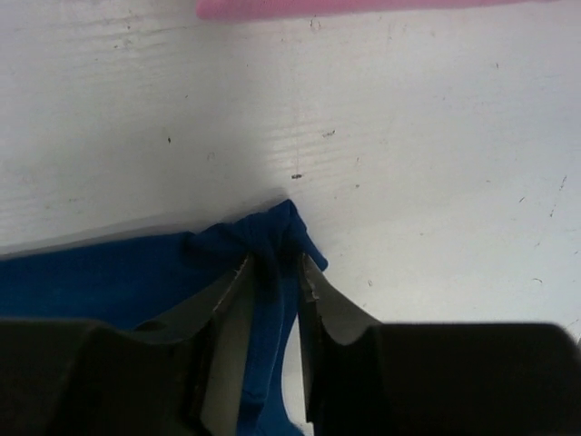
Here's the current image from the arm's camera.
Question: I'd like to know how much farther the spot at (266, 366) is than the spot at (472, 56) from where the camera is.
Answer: 4 cm.

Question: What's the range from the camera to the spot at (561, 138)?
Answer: 17 cm.

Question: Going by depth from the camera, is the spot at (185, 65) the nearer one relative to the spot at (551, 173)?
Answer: Yes.

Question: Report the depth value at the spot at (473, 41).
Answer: 14 cm.

